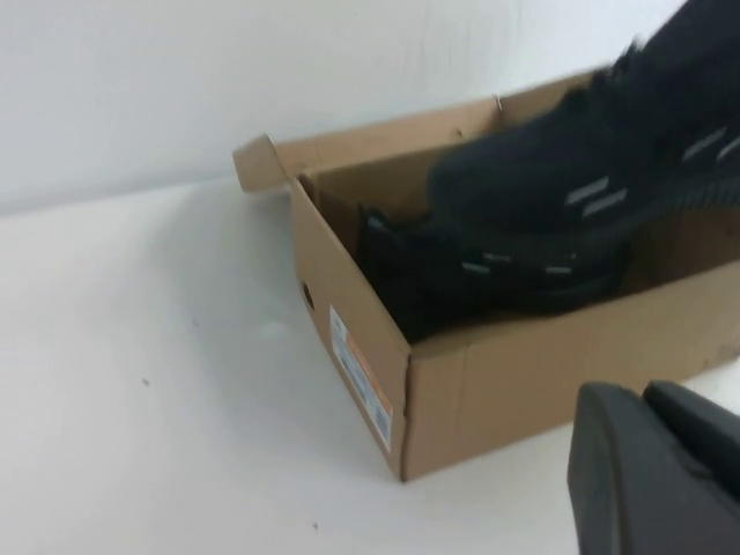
**Question:** Depth-wise, how much farther is the point at (333, 224) than the point at (676, 446)? Write numbers in words.
**Answer:** Fifty centimetres

**Question:** What depth would a depth sensor at the camera report for the point at (547, 371)? Write numbers in words.
**Answer:** Forty-seven centimetres

**Question:** Which is farther away in this picture, the point at (106, 214) or the point at (190, 478)?
**Answer:** The point at (106, 214)

**Question:** What is the depth value of the point at (544, 257)? Write numbers in words.
**Answer:** Fifty-six centimetres

**Question:** Guess how far the point at (164, 442) is from the lens. Write numbers in words.
**Answer:** Fifty-one centimetres

